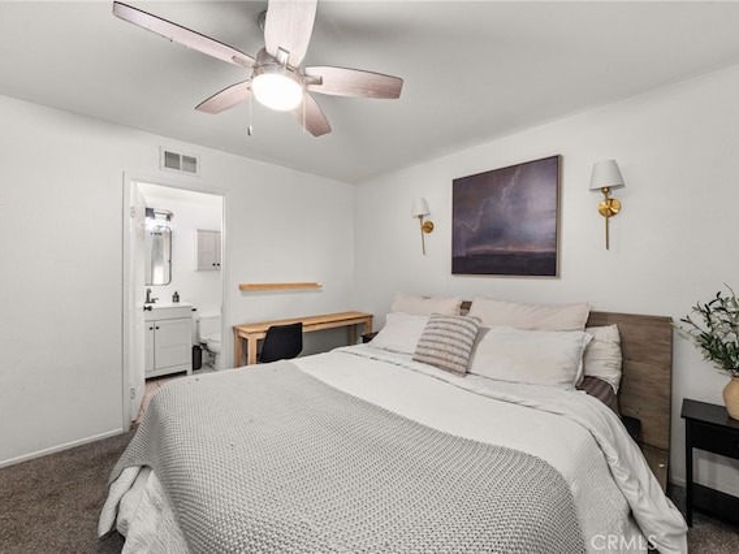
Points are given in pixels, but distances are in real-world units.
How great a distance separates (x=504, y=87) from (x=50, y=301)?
3.38 m

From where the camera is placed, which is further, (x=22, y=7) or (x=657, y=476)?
(x=657, y=476)

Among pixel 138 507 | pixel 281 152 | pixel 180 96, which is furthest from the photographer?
pixel 281 152

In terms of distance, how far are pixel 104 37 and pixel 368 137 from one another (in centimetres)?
172

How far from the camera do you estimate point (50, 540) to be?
5.32 ft

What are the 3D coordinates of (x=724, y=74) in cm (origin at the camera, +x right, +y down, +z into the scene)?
(197, -113, 178)

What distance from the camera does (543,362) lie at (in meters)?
1.88

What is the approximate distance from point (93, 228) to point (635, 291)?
3850 millimetres

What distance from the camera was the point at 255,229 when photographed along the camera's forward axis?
3.45 meters

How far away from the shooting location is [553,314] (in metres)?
2.21

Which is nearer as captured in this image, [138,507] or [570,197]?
[138,507]

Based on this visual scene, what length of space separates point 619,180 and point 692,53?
2.21 feet

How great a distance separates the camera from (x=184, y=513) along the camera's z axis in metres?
0.99

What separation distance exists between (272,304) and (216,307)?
1.73 meters

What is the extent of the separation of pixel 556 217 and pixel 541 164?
43 cm

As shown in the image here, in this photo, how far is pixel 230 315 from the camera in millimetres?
3277

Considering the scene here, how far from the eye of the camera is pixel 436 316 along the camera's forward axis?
7.99 ft

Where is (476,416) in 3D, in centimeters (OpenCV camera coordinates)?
(48, 62, 146)

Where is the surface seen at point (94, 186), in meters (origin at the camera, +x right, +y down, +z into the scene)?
(-2.06, -0.68, 2.54)

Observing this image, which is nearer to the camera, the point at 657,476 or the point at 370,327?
the point at 657,476

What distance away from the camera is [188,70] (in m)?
1.90

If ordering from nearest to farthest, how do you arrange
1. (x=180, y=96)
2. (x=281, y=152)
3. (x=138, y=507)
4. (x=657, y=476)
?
(x=138, y=507) < (x=657, y=476) < (x=180, y=96) < (x=281, y=152)

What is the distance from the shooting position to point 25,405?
2.32 metres
